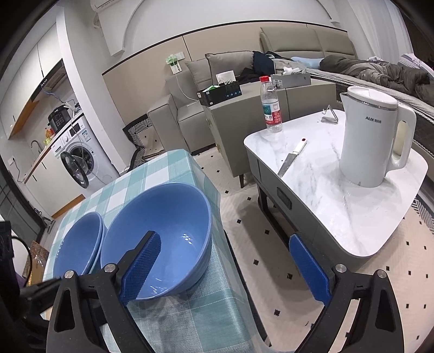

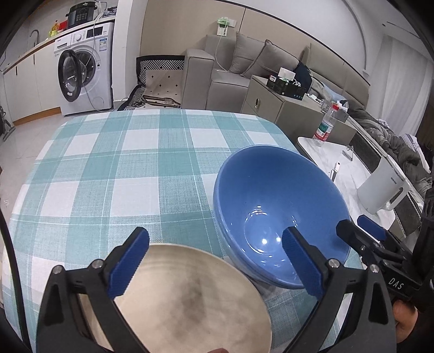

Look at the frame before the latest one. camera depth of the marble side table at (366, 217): 25.9cm
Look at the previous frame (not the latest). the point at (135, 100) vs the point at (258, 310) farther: the point at (135, 100)
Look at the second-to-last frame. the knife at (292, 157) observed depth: 46.5cm
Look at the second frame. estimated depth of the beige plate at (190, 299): 14.9cm
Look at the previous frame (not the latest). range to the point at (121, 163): 148.0cm
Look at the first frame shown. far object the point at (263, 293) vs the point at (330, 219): the point at (263, 293)
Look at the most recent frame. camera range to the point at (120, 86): 110.4cm
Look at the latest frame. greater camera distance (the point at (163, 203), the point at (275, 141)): the point at (275, 141)
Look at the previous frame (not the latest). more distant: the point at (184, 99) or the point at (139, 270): the point at (184, 99)
